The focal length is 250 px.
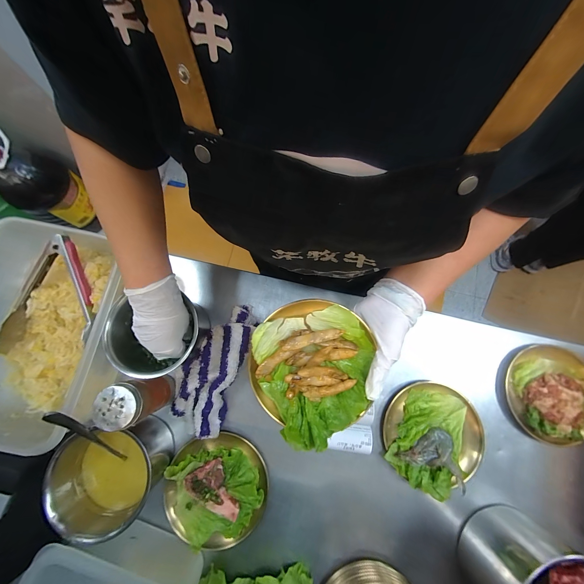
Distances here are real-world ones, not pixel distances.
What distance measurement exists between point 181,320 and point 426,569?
0.566 meters

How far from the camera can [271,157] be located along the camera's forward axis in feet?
0.575

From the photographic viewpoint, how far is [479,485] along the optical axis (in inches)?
16.81

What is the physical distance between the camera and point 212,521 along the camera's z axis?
15.41 inches

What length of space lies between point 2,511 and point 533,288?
6.662ft

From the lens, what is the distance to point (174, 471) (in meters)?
0.397

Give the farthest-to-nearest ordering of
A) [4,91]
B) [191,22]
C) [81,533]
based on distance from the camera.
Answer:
[4,91] > [81,533] > [191,22]

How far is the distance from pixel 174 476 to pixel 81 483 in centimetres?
12.9

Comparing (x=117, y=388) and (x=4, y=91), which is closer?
(x=117, y=388)

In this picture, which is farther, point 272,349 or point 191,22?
point 272,349

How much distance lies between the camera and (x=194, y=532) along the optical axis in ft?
1.253

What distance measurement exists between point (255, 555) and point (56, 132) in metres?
1.738

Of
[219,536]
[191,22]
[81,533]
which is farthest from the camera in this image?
[219,536]

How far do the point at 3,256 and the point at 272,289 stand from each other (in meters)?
0.450

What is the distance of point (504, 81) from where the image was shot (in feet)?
0.425

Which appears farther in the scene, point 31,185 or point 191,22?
point 31,185

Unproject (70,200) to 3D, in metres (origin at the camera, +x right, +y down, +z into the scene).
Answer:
(-1.030, -0.424, 1.151)

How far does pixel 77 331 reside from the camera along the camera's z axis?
425 mm

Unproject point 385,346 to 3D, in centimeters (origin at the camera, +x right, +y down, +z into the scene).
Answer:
(11.2, 6.5, 29.5)

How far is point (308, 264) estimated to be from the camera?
304 millimetres

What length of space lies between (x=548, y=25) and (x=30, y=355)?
69.1 cm

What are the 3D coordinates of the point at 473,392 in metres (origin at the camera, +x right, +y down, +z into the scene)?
(0.344, 0.190, 0.468)

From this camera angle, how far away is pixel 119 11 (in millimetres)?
136
